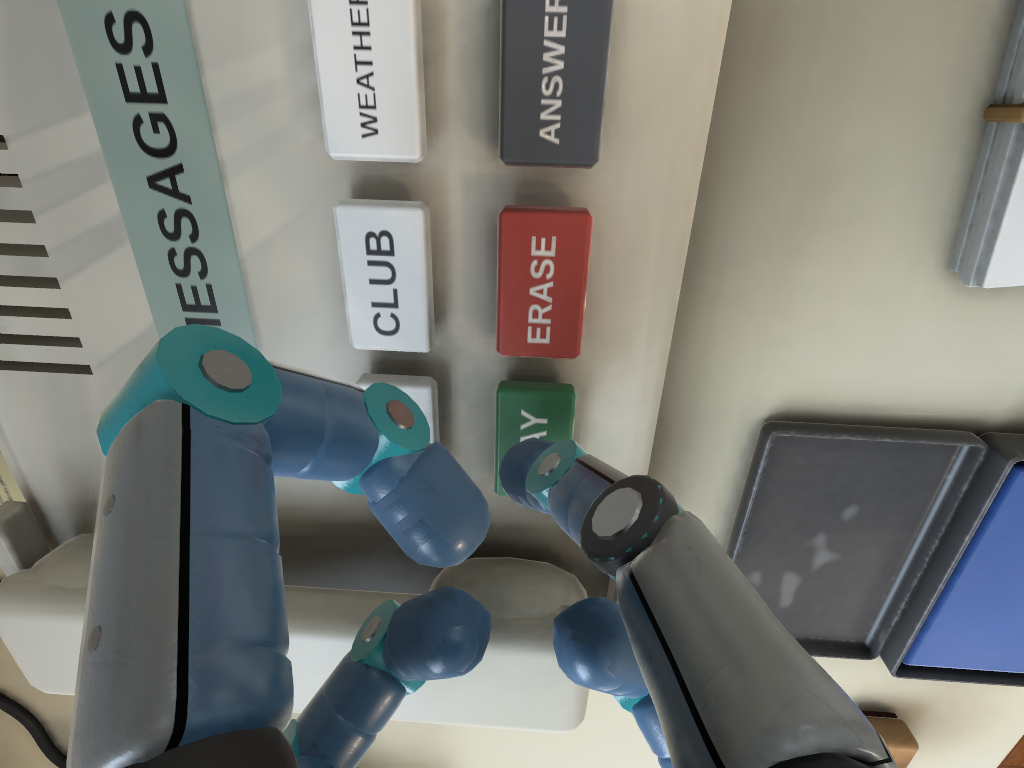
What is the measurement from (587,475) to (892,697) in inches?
10.24

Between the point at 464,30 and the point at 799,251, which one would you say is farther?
the point at 799,251

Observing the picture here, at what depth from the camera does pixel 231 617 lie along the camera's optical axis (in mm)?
45

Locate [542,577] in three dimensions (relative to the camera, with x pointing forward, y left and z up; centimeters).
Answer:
(15.3, -0.9, -5.6)

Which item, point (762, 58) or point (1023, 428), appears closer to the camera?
point (762, 58)

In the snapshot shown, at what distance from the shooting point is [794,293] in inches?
6.40

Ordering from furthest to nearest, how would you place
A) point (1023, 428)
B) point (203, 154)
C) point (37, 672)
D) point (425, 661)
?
point (1023, 428)
point (37, 672)
point (203, 154)
point (425, 661)

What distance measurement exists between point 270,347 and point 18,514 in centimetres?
10.5

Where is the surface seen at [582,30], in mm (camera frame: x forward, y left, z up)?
(94, -13, 63)

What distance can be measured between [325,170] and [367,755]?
31.3 centimetres

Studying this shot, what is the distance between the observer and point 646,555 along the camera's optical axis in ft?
0.22

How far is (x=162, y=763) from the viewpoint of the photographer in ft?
0.12

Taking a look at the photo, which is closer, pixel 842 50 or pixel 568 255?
pixel 568 255

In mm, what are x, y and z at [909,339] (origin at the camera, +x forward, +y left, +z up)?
(167, -125, 14)

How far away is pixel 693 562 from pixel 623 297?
7.6cm

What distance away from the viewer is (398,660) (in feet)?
0.33

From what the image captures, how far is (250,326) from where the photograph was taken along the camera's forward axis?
0.13m

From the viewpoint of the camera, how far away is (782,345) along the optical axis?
0.560 ft

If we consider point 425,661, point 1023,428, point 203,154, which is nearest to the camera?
point 425,661

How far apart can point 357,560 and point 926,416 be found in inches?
7.68

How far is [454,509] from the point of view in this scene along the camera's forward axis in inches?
3.23

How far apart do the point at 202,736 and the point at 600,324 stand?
10.8 cm

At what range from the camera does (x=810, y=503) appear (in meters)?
0.20
